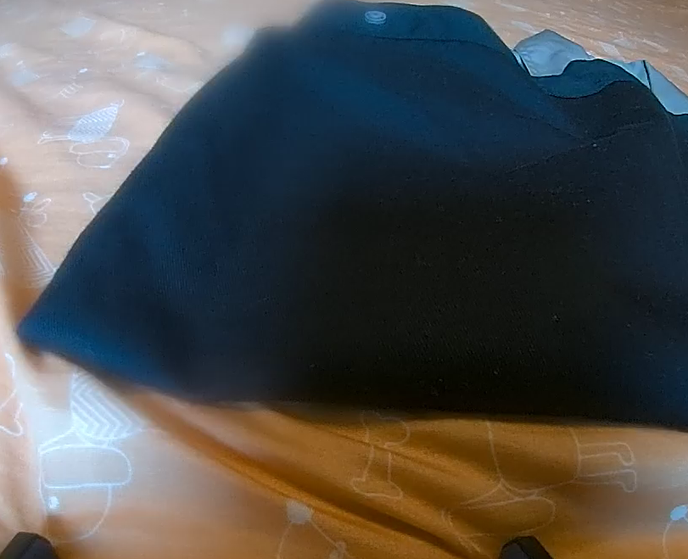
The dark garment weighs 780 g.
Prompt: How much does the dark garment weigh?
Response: 780 g

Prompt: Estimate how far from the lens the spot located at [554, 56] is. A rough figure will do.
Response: About 33 cm

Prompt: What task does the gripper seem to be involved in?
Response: Handling or folding clothing

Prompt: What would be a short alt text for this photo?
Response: Dark garment on an orange patterned sheet

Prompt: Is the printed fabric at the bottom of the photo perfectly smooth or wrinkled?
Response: It is wrinkled, with soft creases running across it.

